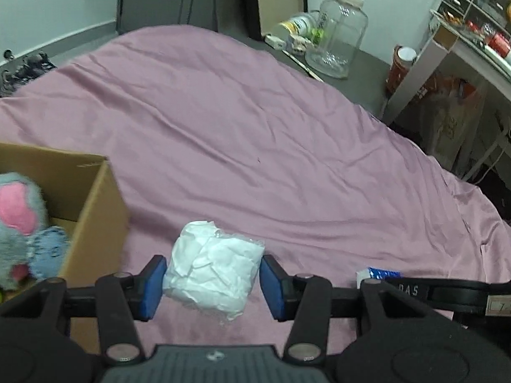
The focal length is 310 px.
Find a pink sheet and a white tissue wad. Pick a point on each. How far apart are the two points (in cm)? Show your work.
Pink sheet: pixel (204, 127), depth: about 39.6 cm
White tissue wad: pixel (213, 266), depth: about 13.3 cm
Difference across the image: about 11.3 cm
Depth difference = 39.6 - 13.3 = 26.3 cm
Total distance = sqrt(difference across the image^2 + depth difference^2) = sqrt(11.3^2 + 26.3^2) = 28.6 cm
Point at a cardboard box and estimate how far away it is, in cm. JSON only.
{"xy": [79, 189], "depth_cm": 24.0}
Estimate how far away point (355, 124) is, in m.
0.452
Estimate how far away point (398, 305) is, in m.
0.078
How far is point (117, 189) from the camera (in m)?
0.232
